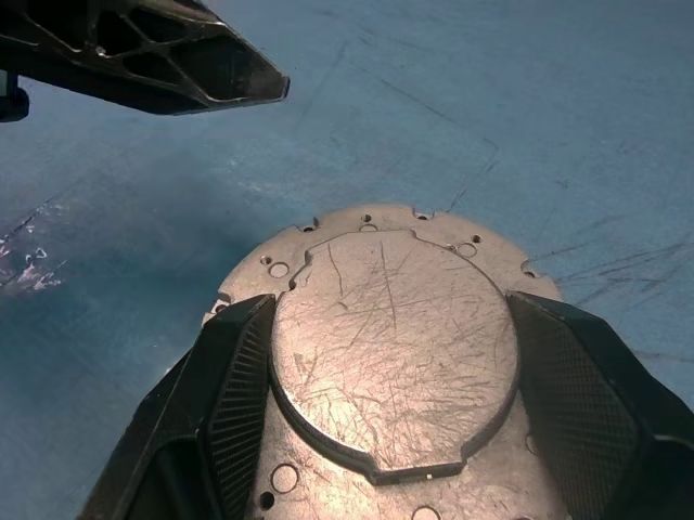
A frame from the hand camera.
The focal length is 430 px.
Measure how far point (x=56, y=445) and the motor housing near (x=390, y=337) are from each other. (Unit: inches) Tell me briefly.
About 4.1 inches.

Measure how far point (x=61, y=178) and point (x=231, y=488) are from each other. (Unit: inches) Tell me briefly.
About 7.0 inches.

Measure how far point (x=103, y=191) and point (x=78, y=380) are from each other. (Unit: inches) Tell me briefly.
About 3.5 inches.

